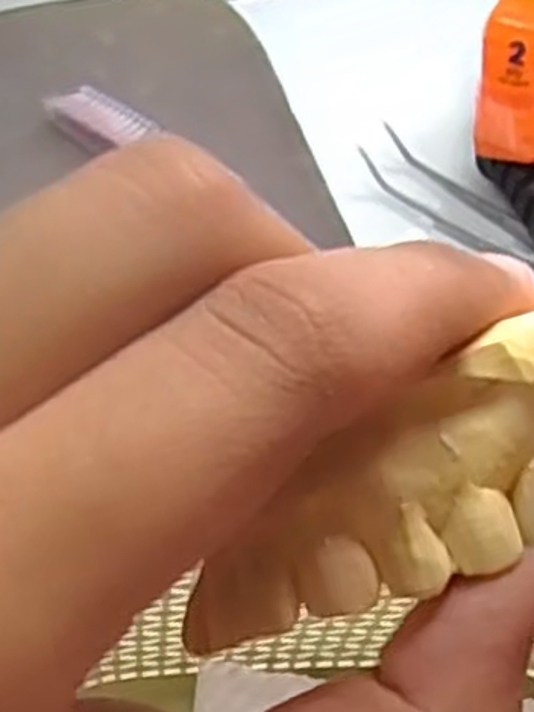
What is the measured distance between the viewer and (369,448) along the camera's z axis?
0.109 metres

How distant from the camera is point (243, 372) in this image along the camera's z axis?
0.286 feet

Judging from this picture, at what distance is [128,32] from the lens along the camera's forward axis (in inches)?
15.83

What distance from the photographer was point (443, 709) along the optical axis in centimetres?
10.3

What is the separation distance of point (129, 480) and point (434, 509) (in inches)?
1.53

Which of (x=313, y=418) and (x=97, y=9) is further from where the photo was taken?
(x=97, y=9)

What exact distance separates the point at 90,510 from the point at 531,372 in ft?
0.160

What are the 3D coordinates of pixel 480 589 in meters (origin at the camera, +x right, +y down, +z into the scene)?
(0.021, 0.024, 0.106)

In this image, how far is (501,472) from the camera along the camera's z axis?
108 mm

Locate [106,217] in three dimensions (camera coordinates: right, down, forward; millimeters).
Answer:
(-14, -11, 90)

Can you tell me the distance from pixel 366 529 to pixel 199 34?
0.326m

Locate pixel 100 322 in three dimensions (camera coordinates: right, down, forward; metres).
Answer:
(-0.014, -0.003, 0.089)

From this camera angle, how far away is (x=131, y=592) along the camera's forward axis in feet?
0.266

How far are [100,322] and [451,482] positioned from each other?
0.133 feet

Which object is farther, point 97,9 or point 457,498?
point 97,9

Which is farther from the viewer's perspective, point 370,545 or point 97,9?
point 97,9

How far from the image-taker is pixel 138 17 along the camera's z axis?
0.409 meters

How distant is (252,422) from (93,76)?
0.325m

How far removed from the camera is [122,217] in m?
0.090

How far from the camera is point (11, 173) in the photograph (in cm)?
35.9
